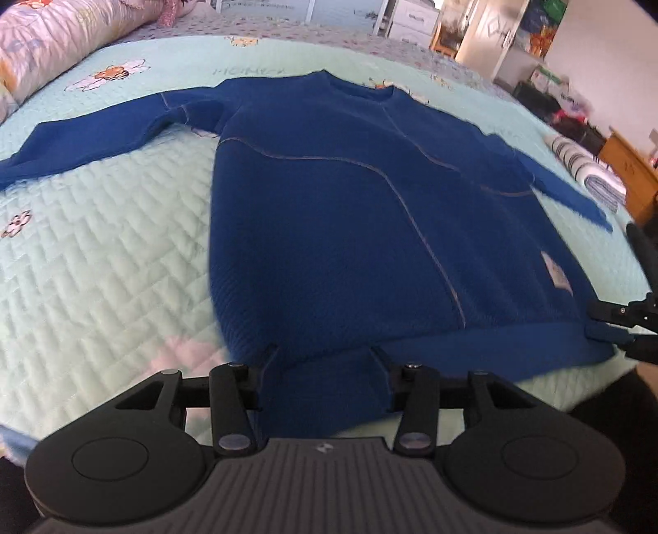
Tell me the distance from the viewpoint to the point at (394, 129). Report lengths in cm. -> 36.5 centimeters
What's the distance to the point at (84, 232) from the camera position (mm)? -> 180 millimeters
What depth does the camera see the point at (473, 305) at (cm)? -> 20.1 centimeters
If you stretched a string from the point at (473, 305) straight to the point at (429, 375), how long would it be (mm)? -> 132 millimeters
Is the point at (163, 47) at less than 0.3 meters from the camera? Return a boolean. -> false
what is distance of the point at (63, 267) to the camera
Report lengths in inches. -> 6.2 inches
